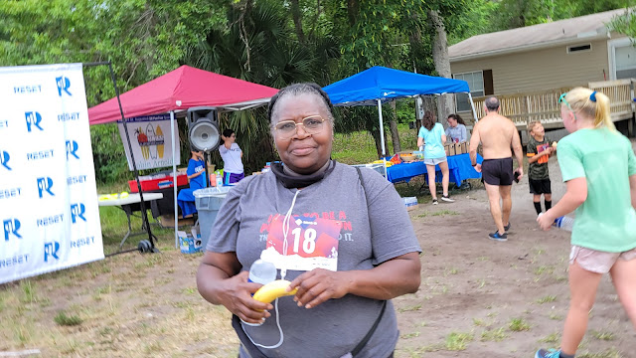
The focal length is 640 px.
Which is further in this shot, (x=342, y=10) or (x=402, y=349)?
(x=342, y=10)

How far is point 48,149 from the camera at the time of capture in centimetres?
761

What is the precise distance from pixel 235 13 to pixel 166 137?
17.4ft

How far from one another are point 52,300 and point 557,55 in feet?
66.1

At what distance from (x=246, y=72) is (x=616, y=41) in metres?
13.0

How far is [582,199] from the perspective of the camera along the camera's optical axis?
11.8ft

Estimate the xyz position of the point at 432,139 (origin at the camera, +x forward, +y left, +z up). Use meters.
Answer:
(12.45, -2.24, 0.77)

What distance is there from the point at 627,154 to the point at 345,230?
2.51 meters

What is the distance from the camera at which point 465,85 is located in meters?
13.7

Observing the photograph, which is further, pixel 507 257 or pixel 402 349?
pixel 507 257

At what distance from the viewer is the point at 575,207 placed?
11.9 ft

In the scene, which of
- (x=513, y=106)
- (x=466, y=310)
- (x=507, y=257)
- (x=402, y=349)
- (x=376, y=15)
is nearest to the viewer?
(x=402, y=349)

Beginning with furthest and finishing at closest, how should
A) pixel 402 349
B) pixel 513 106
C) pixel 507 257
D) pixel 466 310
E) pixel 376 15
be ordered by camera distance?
pixel 513 106
pixel 376 15
pixel 507 257
pixel 466 310
pixel 402 349

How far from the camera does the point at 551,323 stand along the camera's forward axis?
5176mm

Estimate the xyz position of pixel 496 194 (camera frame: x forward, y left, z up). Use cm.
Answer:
(849, -238, -21)

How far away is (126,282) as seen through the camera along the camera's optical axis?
7.86 meters

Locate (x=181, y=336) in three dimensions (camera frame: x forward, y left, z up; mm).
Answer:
(5434, 1165, -1343)

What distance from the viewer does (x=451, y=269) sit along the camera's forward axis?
7219 millimetres

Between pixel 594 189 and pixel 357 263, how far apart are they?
7.43ft

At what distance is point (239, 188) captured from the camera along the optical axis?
2.17m

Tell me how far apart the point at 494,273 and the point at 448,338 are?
2.19 m

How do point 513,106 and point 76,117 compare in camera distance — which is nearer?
point 76,117

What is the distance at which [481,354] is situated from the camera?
457 centimetres
